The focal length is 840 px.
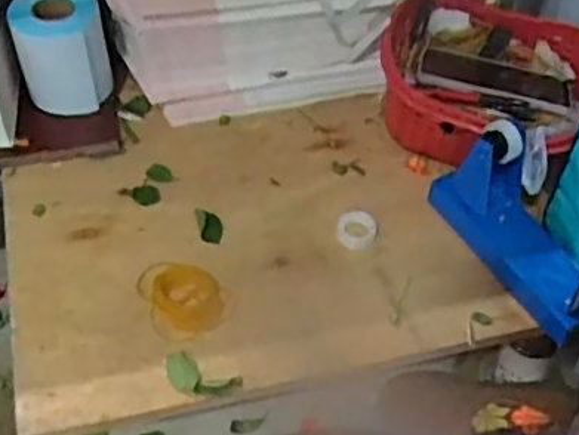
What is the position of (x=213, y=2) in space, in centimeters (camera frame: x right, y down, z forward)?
(-7.6, -21.7, 84.4)

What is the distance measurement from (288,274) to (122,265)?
15.4cm

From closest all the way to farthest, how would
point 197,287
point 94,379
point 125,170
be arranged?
point 94,379 < point 197,287 < point 125,170

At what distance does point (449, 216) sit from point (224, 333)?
25.8 centimetres

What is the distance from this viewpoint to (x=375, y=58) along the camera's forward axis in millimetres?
889

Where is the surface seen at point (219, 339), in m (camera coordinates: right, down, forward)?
(-0.062, 0.108, 0.749)

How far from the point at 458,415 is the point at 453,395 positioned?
2.7 centimetres

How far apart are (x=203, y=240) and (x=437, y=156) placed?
263mm

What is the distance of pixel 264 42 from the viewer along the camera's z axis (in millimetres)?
875

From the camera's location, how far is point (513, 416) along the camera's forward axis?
95.1 cm

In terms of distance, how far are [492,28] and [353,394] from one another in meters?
0.449

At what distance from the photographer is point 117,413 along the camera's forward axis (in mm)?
688

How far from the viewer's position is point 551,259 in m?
0.771

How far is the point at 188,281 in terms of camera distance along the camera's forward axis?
0.770 m

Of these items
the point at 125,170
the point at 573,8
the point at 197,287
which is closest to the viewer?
the point at 197,287

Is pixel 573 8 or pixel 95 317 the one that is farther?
pixel 573 8

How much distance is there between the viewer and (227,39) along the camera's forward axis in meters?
0.862

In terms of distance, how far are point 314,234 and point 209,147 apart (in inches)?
6.00

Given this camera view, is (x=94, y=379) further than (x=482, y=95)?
No

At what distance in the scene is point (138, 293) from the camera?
2.509 feet

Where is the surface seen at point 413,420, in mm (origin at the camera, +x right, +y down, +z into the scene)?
(147, 241, 991)

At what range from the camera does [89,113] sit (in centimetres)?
88.4

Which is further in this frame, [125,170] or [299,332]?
[125,170]
